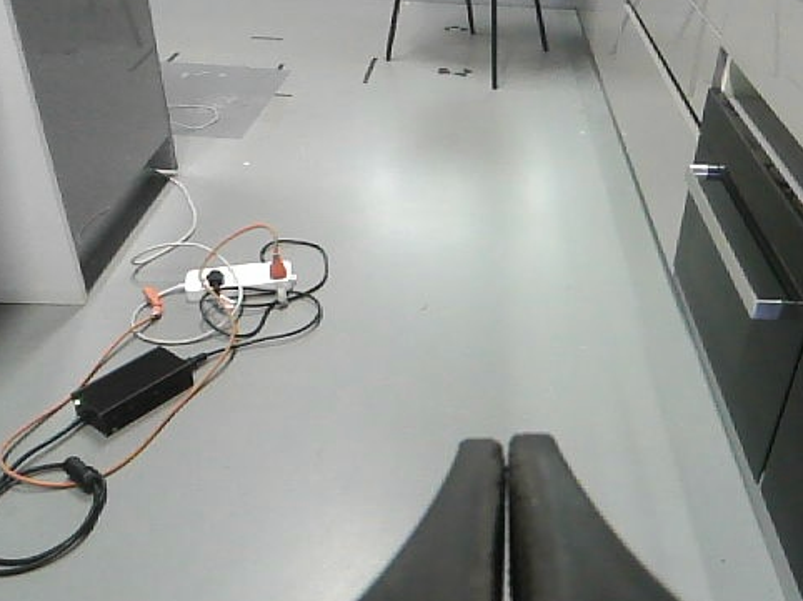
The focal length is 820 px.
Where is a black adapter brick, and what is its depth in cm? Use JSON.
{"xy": [147, 382], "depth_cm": 140.9}
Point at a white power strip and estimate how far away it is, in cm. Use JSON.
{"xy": [254, 277], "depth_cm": 172.6}
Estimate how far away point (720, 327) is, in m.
1.42
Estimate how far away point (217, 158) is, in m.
2.29
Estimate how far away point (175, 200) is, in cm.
207.1
